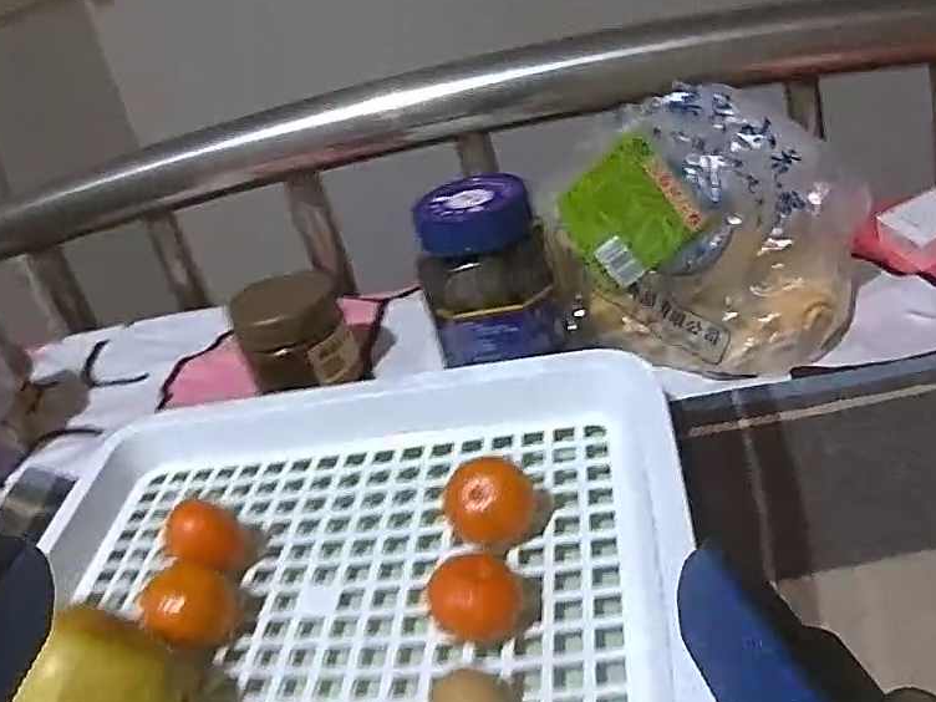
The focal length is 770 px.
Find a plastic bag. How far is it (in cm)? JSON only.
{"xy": [698, 228], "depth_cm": 36.3}
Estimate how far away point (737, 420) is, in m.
0.351
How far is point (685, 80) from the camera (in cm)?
49.8
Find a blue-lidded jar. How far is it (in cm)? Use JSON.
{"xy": [484, 266], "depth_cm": 37.7}
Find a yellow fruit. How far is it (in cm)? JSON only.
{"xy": [103, 700], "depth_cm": 23.8}
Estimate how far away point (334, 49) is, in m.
1.612
